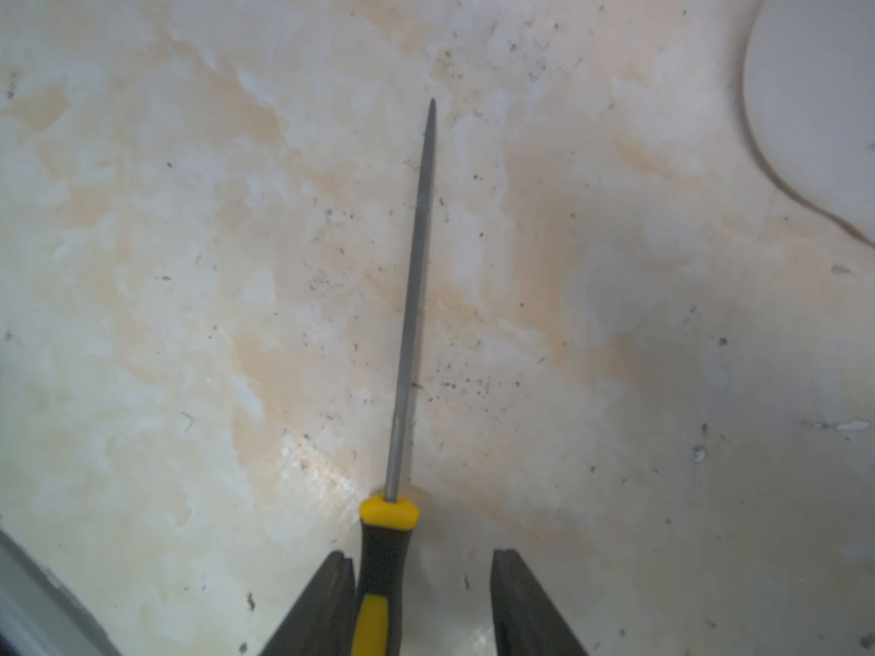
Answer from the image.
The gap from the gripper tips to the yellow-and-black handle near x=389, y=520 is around 1.4 cm.
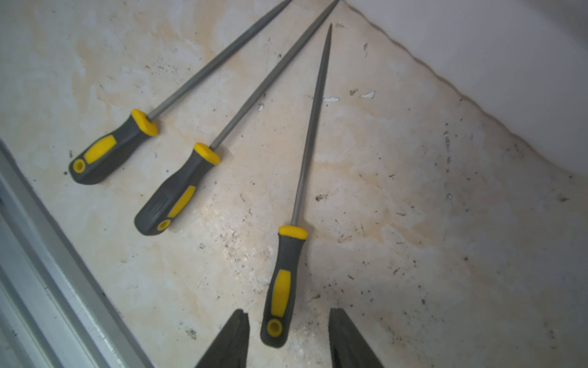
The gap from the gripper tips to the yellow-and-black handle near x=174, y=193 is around 8.6 cm.
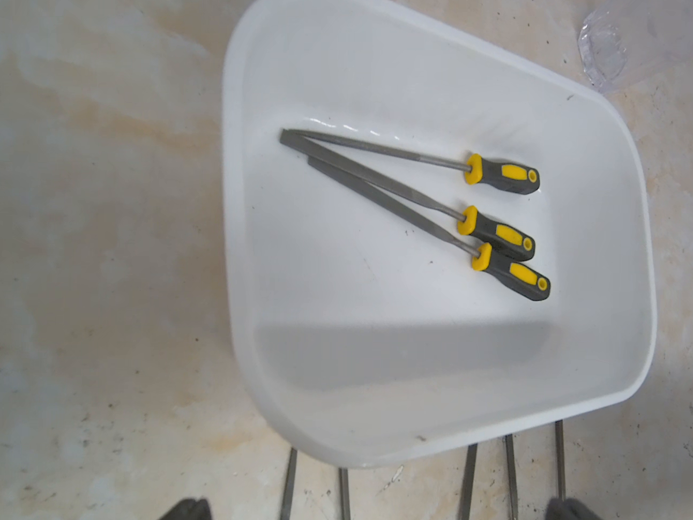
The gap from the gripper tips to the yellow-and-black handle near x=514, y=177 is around 20.8 cm.
